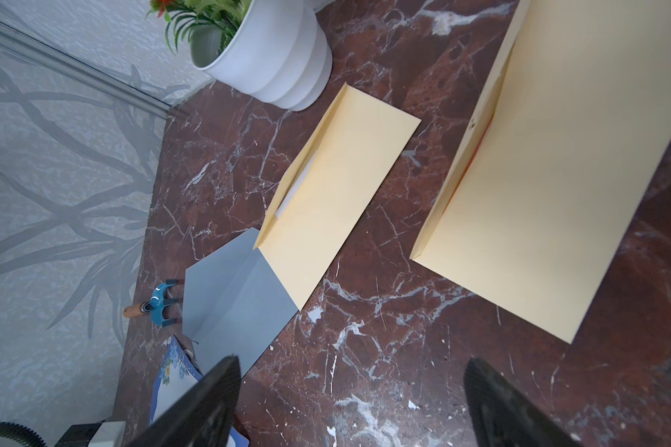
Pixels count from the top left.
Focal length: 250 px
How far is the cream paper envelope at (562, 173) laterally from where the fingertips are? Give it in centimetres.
right by 14.0

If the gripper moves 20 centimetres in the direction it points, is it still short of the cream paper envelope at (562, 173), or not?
nope

